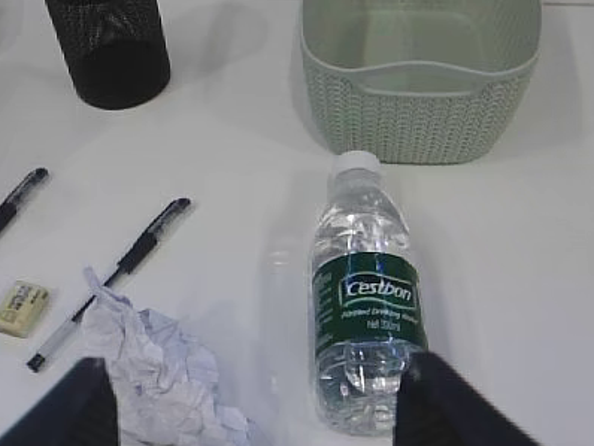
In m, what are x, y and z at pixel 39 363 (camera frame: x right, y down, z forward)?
(-0.152, 0.083, 0.426)

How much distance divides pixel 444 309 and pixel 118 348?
19.3cm

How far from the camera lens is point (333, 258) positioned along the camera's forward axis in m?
0.411

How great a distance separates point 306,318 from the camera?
44.6 cm

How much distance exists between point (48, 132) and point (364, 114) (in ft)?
0.822

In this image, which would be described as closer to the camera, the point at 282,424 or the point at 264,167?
the point at 282,424

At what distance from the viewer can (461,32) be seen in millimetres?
613

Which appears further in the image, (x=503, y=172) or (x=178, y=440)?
(x=503, y=172)

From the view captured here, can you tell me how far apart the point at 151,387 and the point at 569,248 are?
27.4 centimetres

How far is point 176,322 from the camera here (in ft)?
1.372

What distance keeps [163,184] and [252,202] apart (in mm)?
68

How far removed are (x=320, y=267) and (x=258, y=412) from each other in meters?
0.088

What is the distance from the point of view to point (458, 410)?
0.098 m

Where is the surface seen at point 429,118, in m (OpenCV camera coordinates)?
(0.084, -0.067, 0.473)

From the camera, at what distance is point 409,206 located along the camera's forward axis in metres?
0.501

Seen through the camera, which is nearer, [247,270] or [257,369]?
[257,369]

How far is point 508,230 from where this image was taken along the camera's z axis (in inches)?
19.05

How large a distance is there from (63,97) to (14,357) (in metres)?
0.237

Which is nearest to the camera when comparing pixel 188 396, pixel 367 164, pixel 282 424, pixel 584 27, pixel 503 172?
pixel 188 396

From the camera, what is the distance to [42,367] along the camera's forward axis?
0.430 m

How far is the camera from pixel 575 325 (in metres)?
0.437

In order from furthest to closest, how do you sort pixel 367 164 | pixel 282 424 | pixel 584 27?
pixel 584 27
pixel 367 164
pixel 282 424

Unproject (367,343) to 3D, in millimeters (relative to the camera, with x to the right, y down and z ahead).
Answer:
(35, 61, 370)
